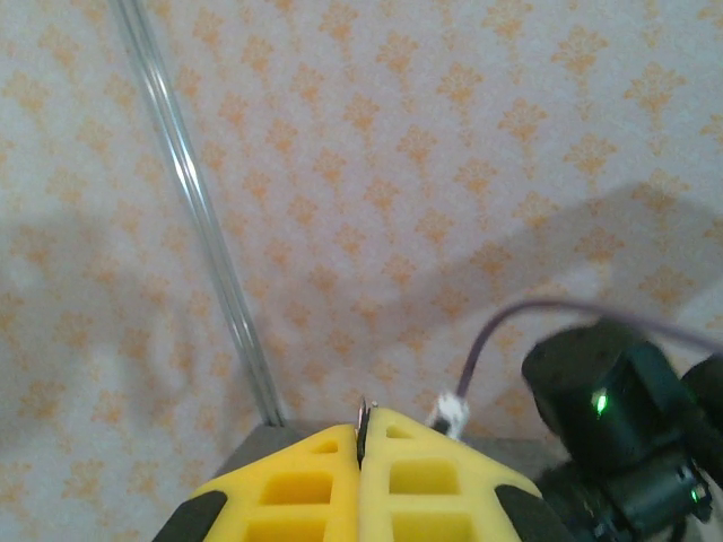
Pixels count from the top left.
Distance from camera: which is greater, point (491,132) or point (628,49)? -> point (491,132)
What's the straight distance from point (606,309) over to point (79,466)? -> 742 millimetres
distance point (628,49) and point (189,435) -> 834 millimetres
